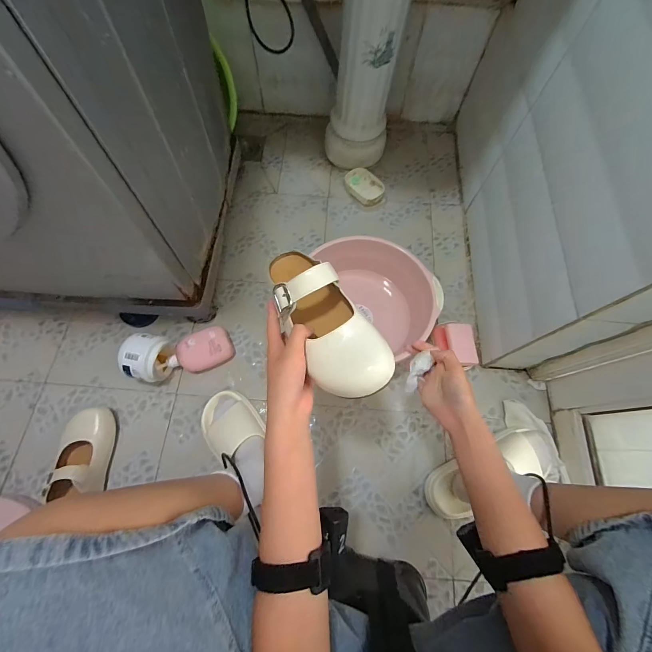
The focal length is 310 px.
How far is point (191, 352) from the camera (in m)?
0.698
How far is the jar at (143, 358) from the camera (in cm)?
68.6
